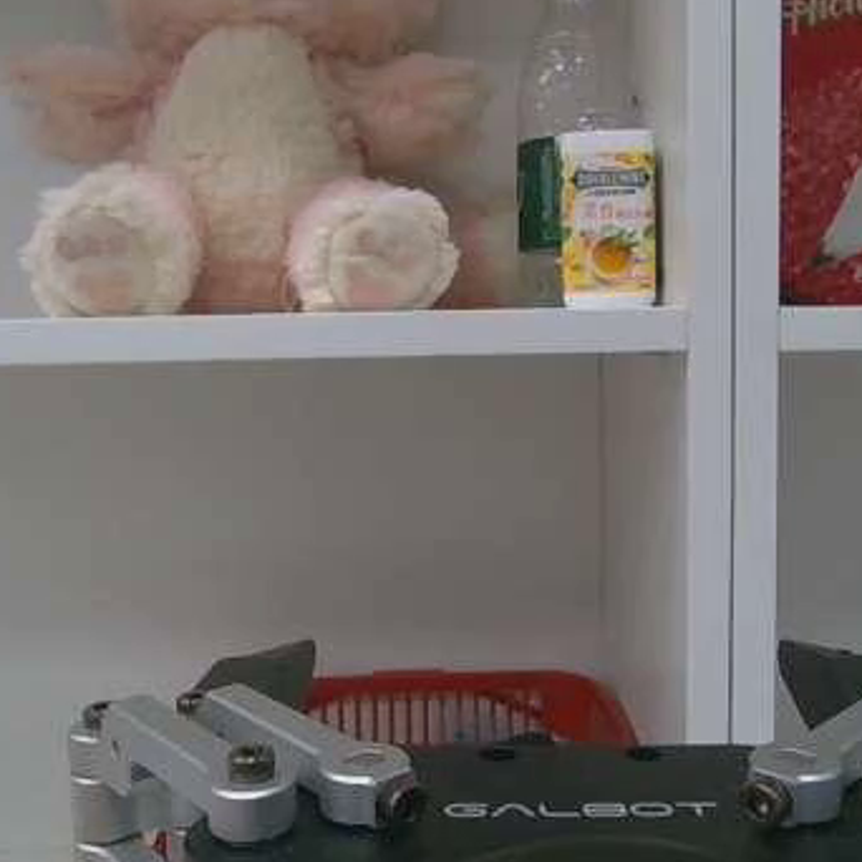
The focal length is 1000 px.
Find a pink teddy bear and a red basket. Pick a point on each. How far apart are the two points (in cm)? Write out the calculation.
Pink teddy bear: at (255, 109), depth ≈ 49.7 cm
Red basket: at (396, 706), depth ≈ 64.2 cm
Gap in the image plane ≈ 34.4 cm
Depth gap = 64.2 - 49.7 = 14.5 cm
Distance = sqrt(gap in the image plane^2 + depth gap^2) = sqrt(34.4^2 + 14.5^2) = 37.3 cm
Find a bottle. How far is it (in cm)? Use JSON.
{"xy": [575, 79], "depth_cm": 48.3}
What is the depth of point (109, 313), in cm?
42.7
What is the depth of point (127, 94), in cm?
51.3
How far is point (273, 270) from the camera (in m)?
0.49
